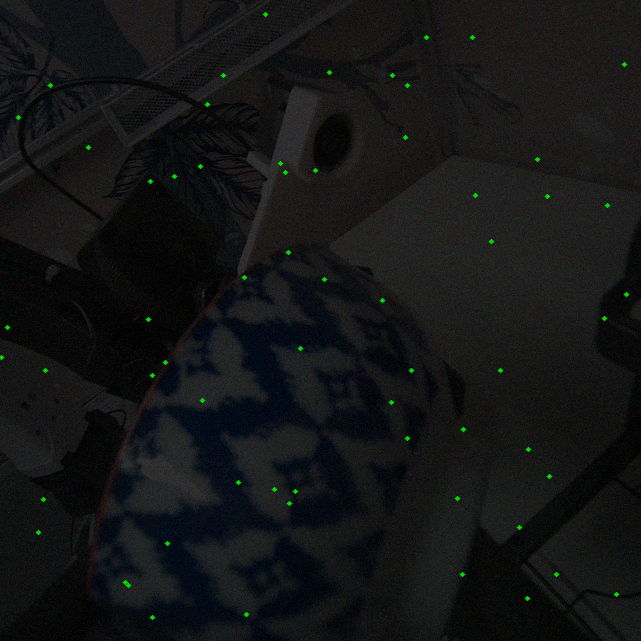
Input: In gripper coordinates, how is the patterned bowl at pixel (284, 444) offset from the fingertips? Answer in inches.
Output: Approximately 0.1 in to the left, 1.7 in up and 0.7 in back.
